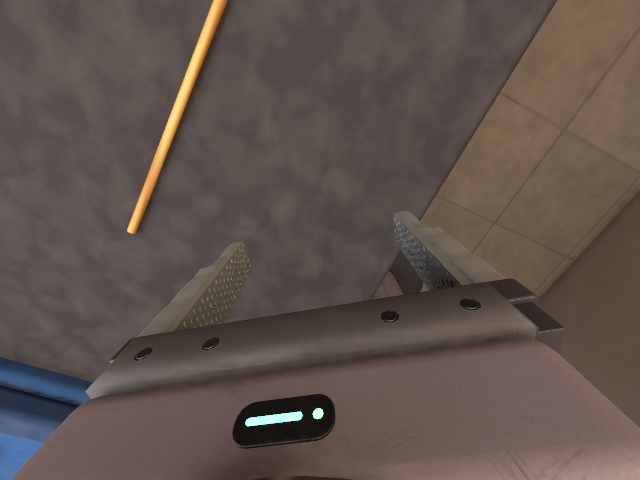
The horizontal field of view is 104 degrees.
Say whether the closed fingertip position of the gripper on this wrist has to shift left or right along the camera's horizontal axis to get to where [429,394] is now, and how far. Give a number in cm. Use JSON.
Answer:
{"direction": "right", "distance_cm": 2.0}

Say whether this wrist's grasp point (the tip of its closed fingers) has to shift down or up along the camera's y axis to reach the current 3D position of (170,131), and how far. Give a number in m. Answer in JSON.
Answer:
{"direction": "up", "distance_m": 0.130}

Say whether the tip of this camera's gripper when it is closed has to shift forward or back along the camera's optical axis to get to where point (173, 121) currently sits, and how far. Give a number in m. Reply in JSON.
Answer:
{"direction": "forward", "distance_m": 0.105}

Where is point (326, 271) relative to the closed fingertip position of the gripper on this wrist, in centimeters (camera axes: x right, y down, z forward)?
(1.0, 4.6, 19.3)

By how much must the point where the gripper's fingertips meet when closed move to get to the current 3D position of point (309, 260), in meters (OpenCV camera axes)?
(-0.015, 0.029, 0.186)

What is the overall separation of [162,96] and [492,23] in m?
0.372

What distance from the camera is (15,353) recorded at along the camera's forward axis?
1.462ft

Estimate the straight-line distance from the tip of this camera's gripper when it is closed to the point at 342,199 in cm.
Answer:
16.3

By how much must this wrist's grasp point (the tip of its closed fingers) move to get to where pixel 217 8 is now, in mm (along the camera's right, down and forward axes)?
(-103, -234, 65)

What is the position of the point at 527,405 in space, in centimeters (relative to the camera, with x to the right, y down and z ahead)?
(3.4, 2.7, 4.0)

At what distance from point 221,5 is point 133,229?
287mm

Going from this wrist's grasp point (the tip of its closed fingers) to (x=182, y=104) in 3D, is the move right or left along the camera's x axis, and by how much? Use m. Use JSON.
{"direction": "left", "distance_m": 0.157}

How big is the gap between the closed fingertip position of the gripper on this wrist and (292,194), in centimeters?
16.5

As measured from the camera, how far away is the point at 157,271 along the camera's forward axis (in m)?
0.380

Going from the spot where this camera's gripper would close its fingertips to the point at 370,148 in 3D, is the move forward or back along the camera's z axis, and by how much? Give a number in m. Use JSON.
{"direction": "forward", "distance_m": 0.125}

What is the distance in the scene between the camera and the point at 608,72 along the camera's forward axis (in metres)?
0.966

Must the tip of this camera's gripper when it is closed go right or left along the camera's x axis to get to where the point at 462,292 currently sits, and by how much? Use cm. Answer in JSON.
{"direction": "right", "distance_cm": 4.0}

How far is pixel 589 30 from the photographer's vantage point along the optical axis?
36.09 inches

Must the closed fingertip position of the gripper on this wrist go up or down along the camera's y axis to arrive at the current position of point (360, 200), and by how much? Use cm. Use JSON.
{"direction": "up", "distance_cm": 5.5}
